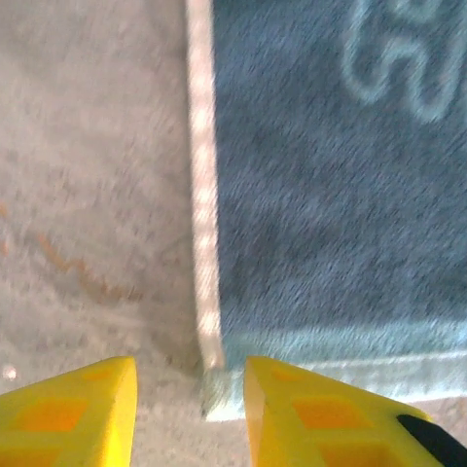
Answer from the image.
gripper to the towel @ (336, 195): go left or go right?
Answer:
right
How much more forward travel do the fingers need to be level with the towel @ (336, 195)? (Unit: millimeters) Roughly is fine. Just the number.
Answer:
37
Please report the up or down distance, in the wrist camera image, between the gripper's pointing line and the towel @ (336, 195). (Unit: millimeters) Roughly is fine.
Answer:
up by 34
